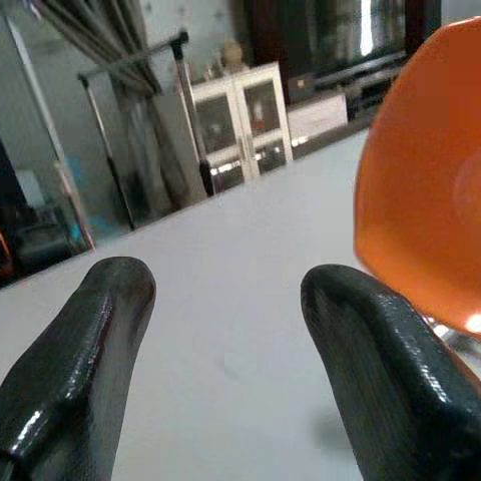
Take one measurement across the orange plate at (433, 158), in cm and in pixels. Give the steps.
Real size ≈ 15.8 cm
Edge pixels: (433, 35), (433, 316)
Size in the image = 316 - 35 = 281 px
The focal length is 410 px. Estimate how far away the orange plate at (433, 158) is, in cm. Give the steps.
Depth = focal length * real size / size in the image = 410 * 15.8 / 281 = 23.1 cm
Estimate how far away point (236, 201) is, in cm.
79.9
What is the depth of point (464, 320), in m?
0.204
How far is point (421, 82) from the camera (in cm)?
23.8
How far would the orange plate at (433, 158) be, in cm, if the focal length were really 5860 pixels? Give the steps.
Depth = focal length * real size / size in the image = 5860 * 15.8 / 281 = 329.5 cm
